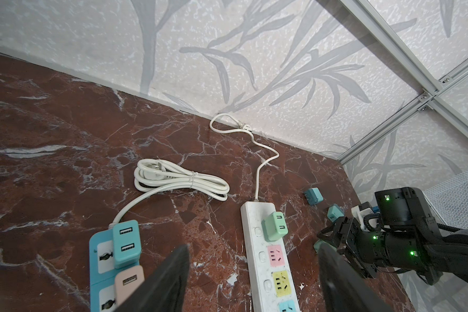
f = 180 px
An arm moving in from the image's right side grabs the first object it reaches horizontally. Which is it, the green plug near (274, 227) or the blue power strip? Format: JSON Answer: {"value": "the green plug"}
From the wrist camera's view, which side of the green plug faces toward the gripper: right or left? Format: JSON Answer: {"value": "left"}
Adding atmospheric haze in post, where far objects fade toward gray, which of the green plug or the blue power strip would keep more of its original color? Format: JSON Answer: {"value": "the blue power strip"}
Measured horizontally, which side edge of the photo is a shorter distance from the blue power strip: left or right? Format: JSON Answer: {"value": "left"}
